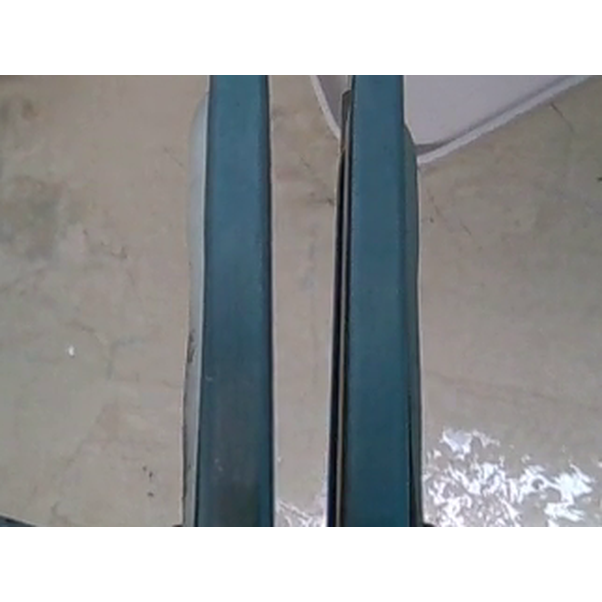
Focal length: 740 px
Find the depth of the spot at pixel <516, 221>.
~9.5 inches
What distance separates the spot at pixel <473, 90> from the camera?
~9.7 inches
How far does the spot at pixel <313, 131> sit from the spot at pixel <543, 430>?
~5.4 inches
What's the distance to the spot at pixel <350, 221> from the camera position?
~3.5 inches
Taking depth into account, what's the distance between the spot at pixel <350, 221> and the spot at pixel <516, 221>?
~6.6 inches
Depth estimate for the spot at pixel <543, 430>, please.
~9.3 inches
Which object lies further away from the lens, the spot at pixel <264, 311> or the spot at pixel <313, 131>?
The spot at pixel <313, 131>
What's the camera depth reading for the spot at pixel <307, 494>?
~11.1 inches
